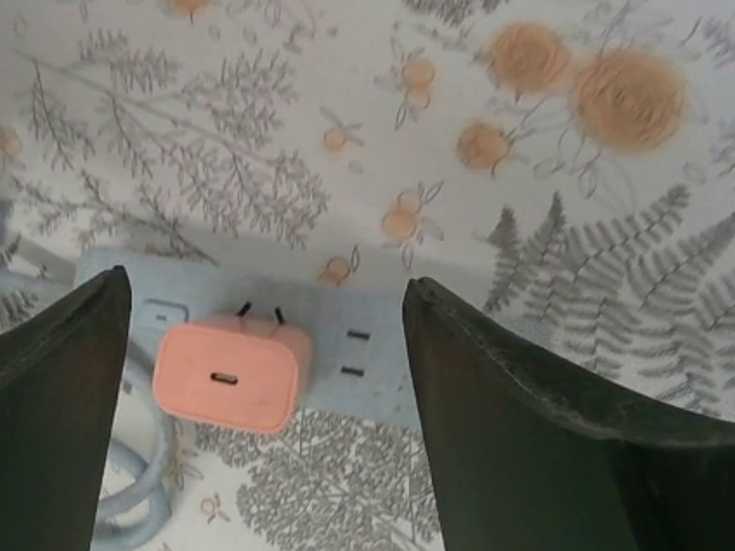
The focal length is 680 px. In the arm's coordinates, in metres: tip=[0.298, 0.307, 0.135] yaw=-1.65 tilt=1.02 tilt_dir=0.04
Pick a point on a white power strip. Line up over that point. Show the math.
White power strip: at (361, 380)
Where the gripper would land: (318, 296)
Gap right in the picture ≈ 0.015 m
Gap up in the picture ≈ -0.029 m
Picture right, in the arm's axes = (cos(yaw), sin(yaw)) = (cos(-1.65), sin(-1.65)) = (-0.079, -0.997)
Picture up, in the arm's axes = (-sin(yaw), cos(yaw)) = (0.997, -0.079)
Move = gap right × picture right + gap up × picture up = 0.015 × (-0.079, -0.997) + (-0.029) × (0.997, -0.079) = (-0.030, -0.013) m
Goal = tip + move = (0.298, 0.307) + (-0.030, -0.013) = (0.268, 0.294) m
Length of the move = √((-0.030)² + (-0.013)²) = 0.033 m
Lined up before the move (within 0.02 m)? 0.033 ≥ 0.02, so no
